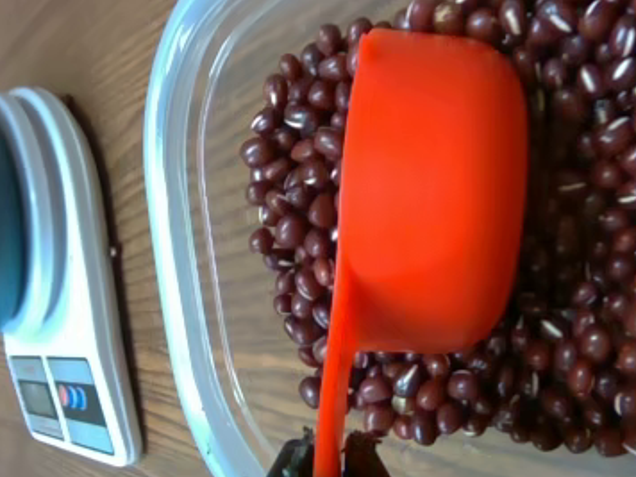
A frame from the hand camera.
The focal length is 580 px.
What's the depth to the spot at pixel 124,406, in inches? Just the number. 12.1
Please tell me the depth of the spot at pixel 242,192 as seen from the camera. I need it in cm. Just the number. 23.5
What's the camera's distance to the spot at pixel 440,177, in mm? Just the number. 90
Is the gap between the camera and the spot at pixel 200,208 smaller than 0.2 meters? no
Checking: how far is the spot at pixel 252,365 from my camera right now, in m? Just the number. 0.238
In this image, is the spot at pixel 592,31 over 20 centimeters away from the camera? no
